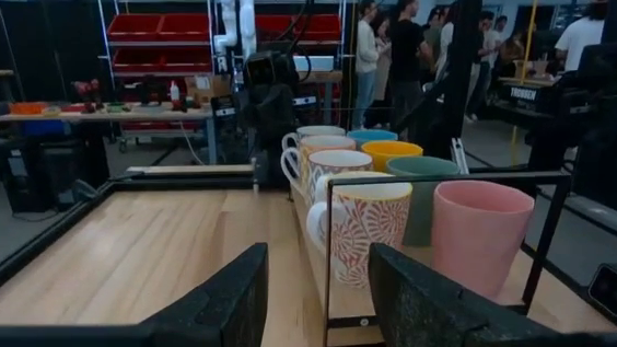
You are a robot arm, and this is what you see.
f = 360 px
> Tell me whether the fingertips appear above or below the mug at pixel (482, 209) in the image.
below
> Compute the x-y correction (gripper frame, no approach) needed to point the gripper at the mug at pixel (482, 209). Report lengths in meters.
0.172 meters right / 0.069 meters down
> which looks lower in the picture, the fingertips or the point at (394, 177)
the fingertips
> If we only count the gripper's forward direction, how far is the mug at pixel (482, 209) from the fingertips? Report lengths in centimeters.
21.9 centimeters
